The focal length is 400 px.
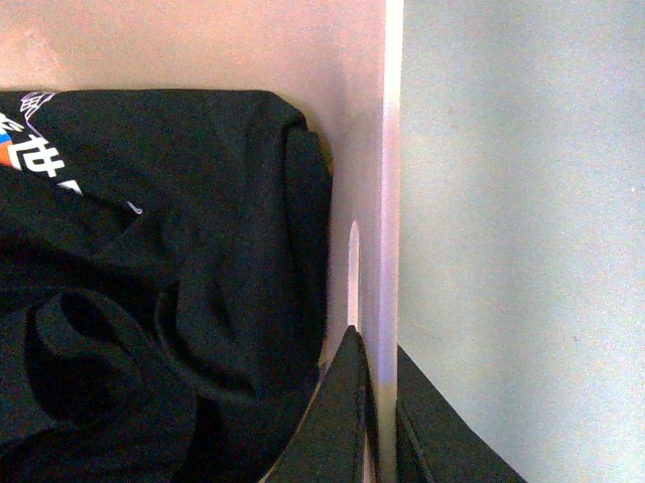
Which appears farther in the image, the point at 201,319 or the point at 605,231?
the point at 605,231

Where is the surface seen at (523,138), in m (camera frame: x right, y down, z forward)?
(0.197, -0.106, 0.391)

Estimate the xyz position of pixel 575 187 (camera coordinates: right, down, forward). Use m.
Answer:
(0.243, -0.057, 0.382)

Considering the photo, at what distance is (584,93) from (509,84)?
2.93 inches

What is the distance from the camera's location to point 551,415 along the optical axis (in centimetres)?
34.8

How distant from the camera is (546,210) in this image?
1.243 ft

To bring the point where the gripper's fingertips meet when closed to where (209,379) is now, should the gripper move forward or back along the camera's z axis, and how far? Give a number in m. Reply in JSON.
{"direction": "forward", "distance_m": 0.102}

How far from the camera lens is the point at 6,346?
210mm

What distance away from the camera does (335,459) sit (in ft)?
0.200

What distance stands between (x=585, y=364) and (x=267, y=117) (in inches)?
13.73

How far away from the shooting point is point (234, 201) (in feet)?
0.698

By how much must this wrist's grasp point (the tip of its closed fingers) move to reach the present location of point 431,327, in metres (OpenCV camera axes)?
(0.090, 0.051, 0.261)

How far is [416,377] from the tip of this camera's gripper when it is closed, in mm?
25

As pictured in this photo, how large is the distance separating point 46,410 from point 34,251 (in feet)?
0.294

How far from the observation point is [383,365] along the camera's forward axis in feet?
0.253

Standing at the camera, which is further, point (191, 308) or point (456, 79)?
point (456, 79)

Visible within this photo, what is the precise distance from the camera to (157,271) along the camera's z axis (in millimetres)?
230

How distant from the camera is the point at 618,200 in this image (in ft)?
1.247

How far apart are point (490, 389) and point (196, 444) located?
0.832 feet

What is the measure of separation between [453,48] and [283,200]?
31.7 centimetres

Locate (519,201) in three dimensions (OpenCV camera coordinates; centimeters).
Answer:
(18.7, -4.3, 38.0)

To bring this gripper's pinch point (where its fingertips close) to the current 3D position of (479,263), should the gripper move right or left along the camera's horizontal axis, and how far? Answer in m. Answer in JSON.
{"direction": "right", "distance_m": 0.137}

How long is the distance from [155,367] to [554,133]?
0.405m

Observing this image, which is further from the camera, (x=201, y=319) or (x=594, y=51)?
(x=594, y=51)

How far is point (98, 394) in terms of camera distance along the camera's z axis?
227mm
